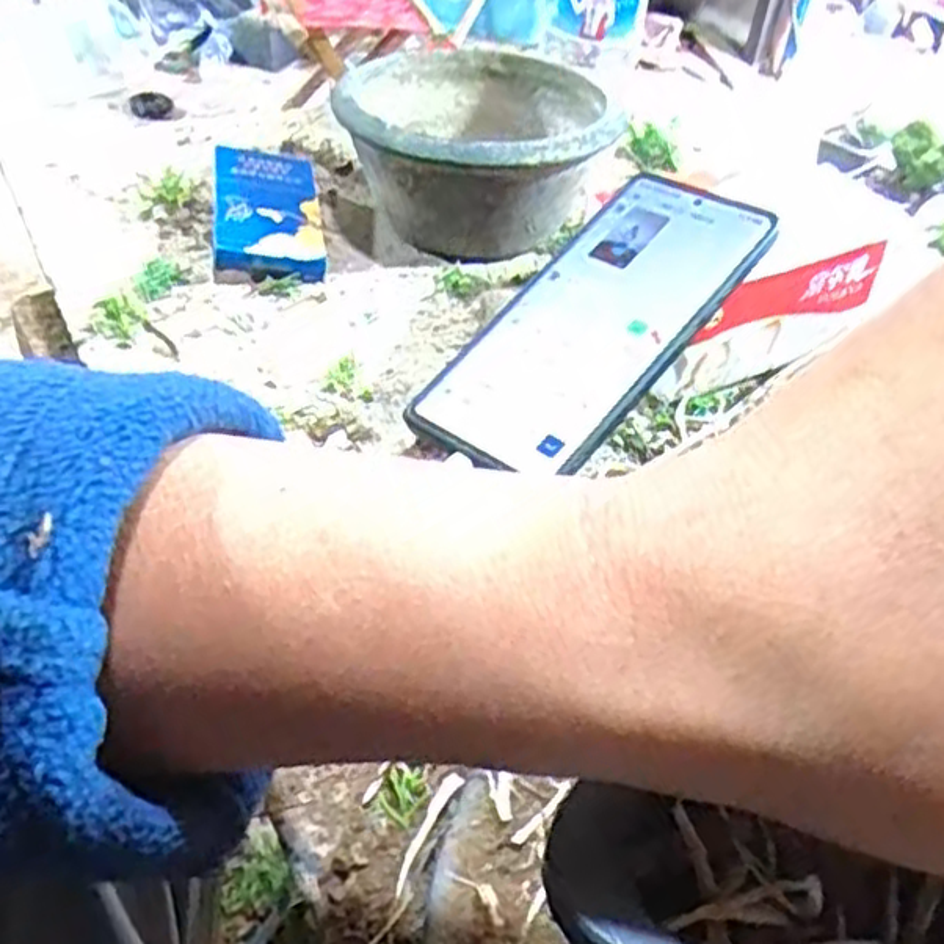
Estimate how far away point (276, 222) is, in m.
0.498
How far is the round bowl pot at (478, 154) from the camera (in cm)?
53.1
